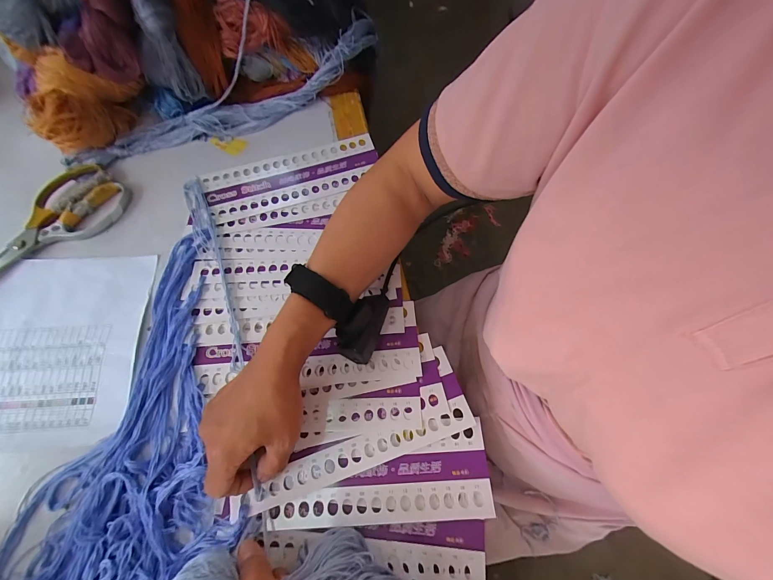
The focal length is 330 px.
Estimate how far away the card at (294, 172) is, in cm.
43.8
